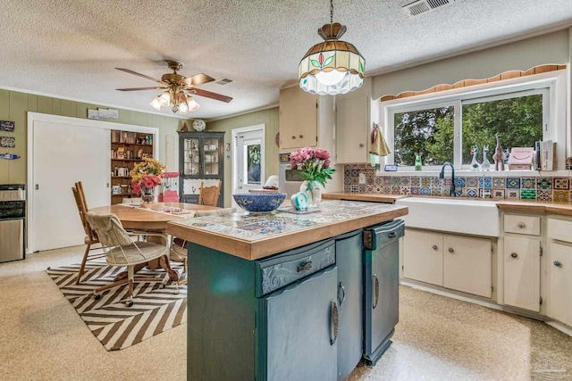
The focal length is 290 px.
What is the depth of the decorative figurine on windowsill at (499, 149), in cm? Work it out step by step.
Endpoints: (497, 133), (497, 170)
Actual size ≈ 37.3 cm
Size in the image = 170 - 133 = 37 px
Depth = focal length × actual size / size in the image = 290 × 37.3 / 37 = 292.4 cm
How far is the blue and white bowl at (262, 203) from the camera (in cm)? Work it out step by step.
Endpoints: (233, 198), (285, 198)
Actual size ≈ 29.0 cm
Size in the image = 285 - 233 = 52 px
Depth = focal length × actual size / size in the image = 290 × 29.0 / 52 = 161.7 cm
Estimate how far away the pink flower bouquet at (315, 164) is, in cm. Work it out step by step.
Endpoints: (291, 169), (334, 169)
Actual size ≈ 27.6 cm
Size in the image = 334 - 291 = 43 px
Depth = focal length × actual size / size in the image = 290 × 27.6 / 43 = 186.1 cm
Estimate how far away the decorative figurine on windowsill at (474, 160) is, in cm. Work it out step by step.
Endpoints: (475, 145), (475, 169)
Actual size ≈ 25.8 cm
Size in the image = 169 - 145 = 24 px
Depth = focal length × actual size / size in the image = 290 × 25.8 / 24 = 311.8 cm
